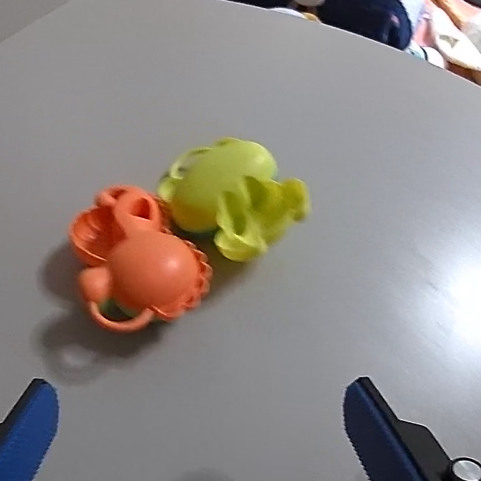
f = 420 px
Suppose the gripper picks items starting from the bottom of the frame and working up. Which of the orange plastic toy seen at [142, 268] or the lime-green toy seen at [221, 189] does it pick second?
the lime-green toy
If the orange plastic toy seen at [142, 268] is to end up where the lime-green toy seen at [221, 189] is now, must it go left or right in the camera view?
right
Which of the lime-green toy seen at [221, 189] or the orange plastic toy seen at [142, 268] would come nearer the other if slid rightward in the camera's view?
the orange plastic toy
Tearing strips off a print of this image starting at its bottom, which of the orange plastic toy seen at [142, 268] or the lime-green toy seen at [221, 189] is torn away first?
the orange plastic toy
